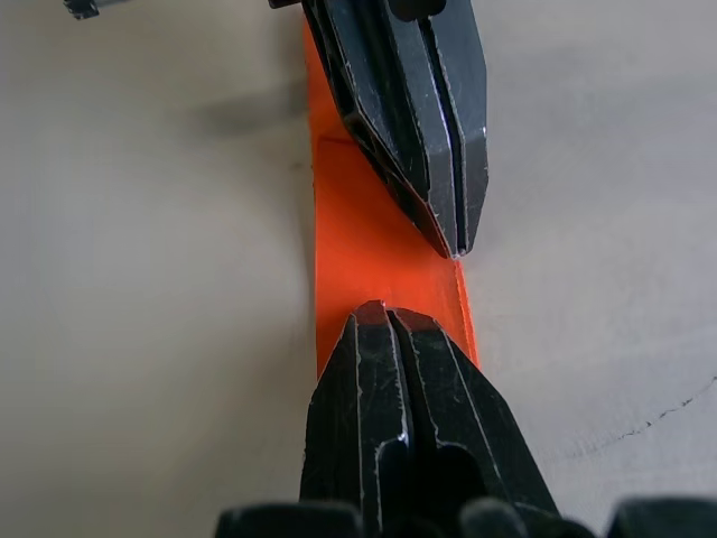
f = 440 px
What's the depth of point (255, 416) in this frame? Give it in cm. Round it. About 10 cm.
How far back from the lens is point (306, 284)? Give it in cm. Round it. About 11 cm.
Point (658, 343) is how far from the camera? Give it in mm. About 106 mm.
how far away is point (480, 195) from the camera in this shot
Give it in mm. About 99 mm.
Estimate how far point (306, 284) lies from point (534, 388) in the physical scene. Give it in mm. About 60 mm.
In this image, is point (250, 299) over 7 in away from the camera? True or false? False.
